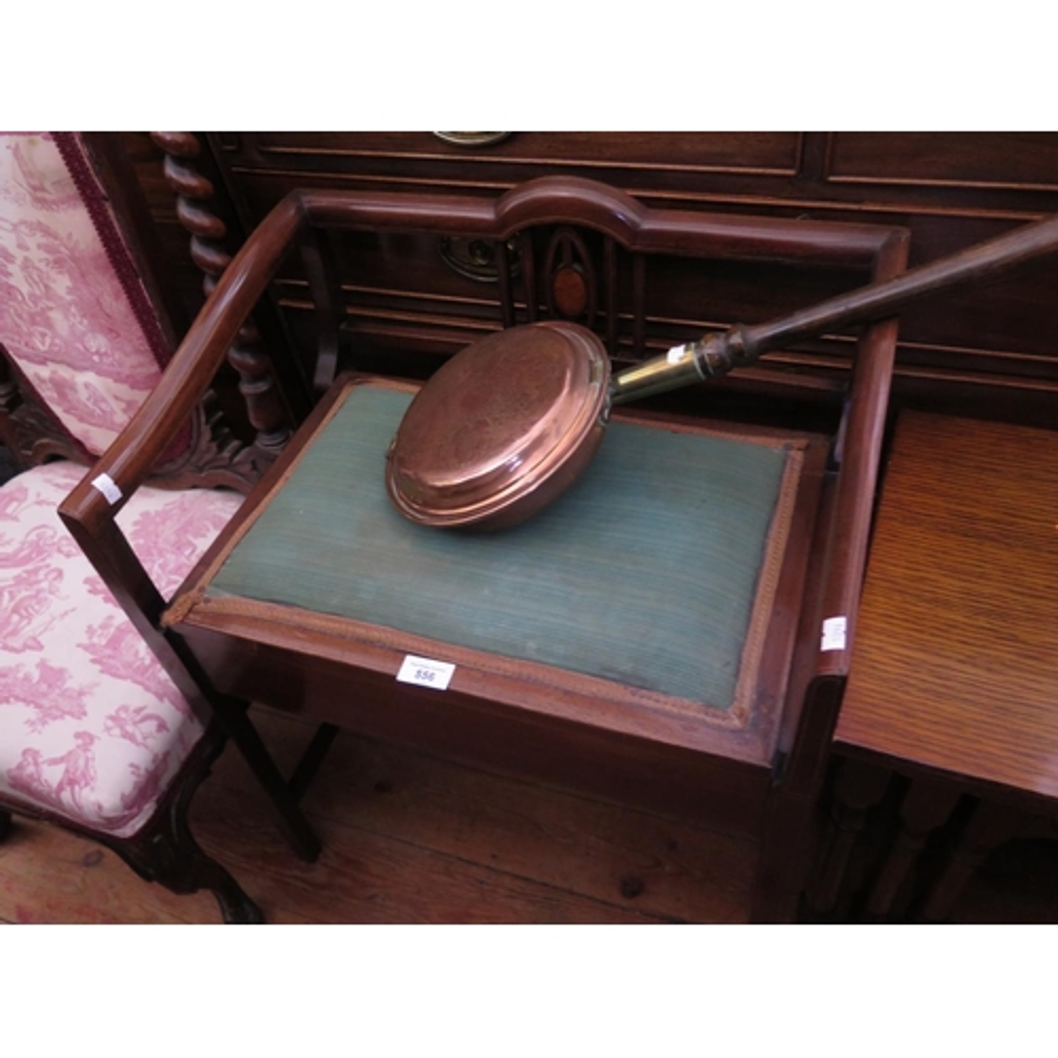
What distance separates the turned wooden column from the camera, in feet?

4.5 feet

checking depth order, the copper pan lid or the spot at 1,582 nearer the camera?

the copper pan lid

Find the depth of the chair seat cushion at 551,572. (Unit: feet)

3.8 feet

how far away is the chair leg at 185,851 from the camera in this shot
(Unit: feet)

4.3 feet

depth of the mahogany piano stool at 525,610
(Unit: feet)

3.7 feet

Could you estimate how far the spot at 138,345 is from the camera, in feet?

4.4 feet

